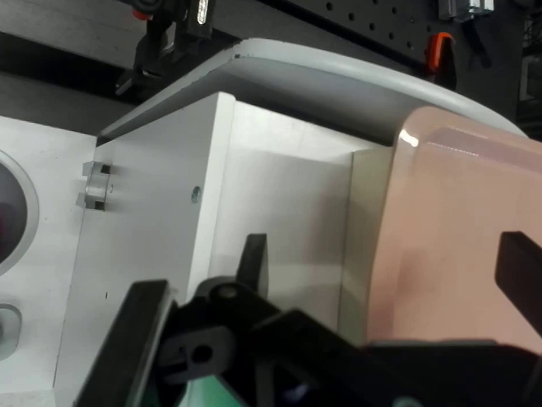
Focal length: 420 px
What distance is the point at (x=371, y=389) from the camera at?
71 mm
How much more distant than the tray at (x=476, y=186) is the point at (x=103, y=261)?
177 mm
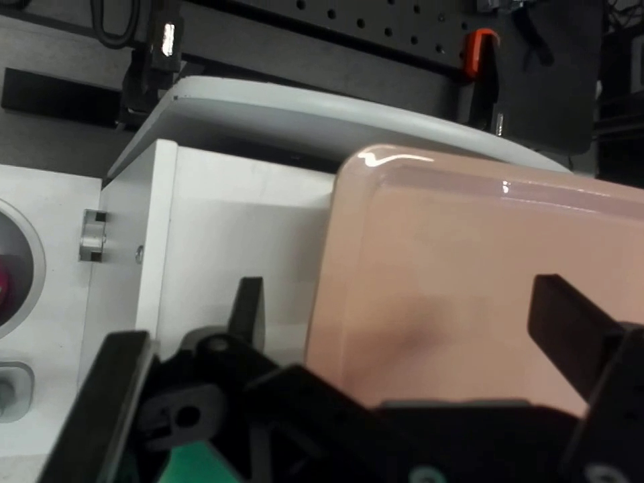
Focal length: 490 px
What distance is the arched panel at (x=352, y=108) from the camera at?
192 mm
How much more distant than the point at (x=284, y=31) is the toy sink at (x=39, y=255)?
147 mm
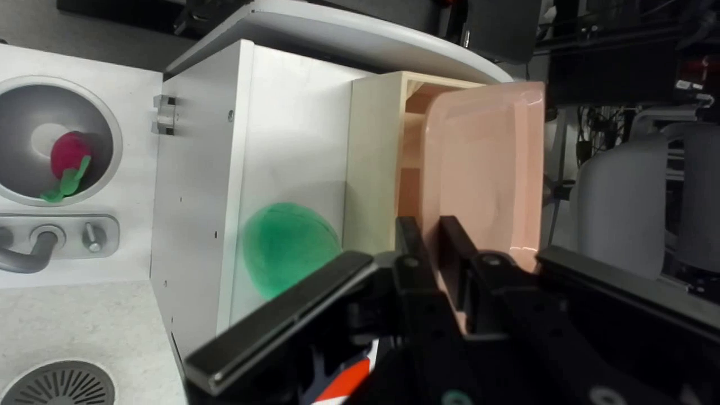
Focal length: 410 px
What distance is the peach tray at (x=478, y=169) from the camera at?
197 mm
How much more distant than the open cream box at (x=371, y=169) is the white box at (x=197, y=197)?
63 mm
